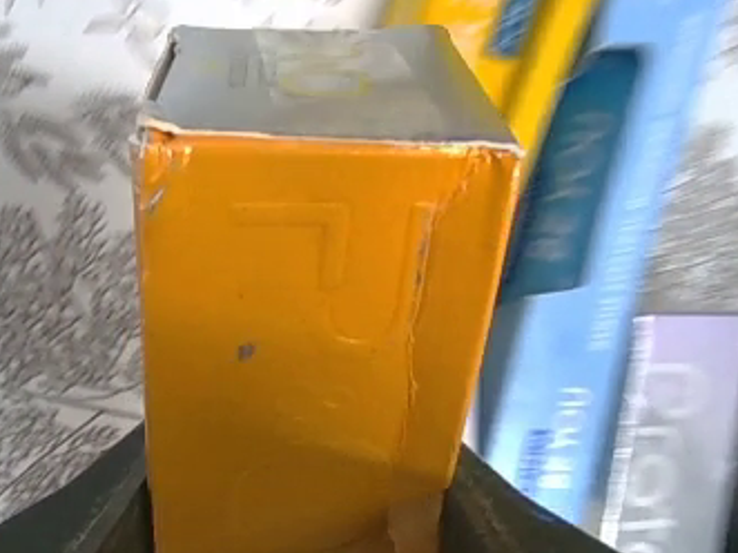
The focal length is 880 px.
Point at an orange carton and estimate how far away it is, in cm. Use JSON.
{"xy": [326, 172], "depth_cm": 8.8}
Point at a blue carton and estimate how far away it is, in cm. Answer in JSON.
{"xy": [558, 344], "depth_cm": 22.7}
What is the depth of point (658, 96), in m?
0.220
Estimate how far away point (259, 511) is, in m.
0.112
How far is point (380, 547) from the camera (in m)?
0.117
